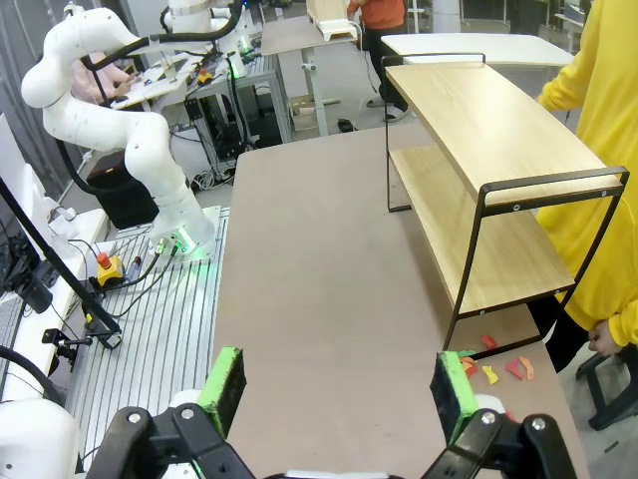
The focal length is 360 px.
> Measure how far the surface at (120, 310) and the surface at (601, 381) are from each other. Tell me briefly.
About 160.5 centimeters, straight-line.
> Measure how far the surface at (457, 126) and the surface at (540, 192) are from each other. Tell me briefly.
About 14.8 centimeters, straight-line.
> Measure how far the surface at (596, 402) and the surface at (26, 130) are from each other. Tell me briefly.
About 408.2 centimeters, straight-line.
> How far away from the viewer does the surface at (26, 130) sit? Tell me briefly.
Close to 237.1 centimeters.
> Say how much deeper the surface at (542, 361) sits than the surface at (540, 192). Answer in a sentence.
The surface at (542, 361) is 19.4 centimeters farther back.
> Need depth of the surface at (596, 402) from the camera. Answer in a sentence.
The camera is 87.5 centimeters from the surface at (596, 402).
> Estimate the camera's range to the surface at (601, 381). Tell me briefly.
About 94.1 centimeters.
